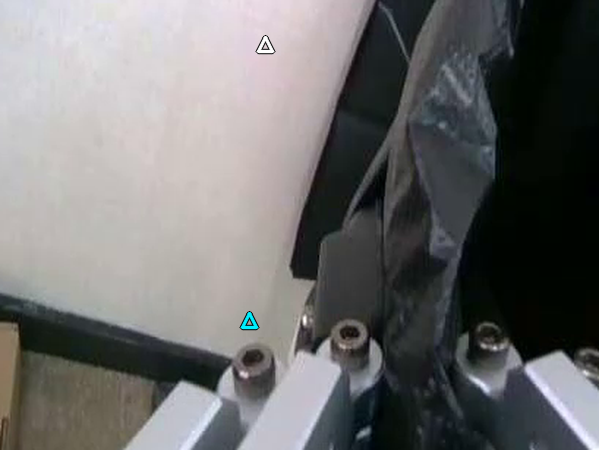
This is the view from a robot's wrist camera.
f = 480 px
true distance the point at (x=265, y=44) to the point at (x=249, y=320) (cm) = 21.9
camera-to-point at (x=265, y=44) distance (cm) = 33.5
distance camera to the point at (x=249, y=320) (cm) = 47.7
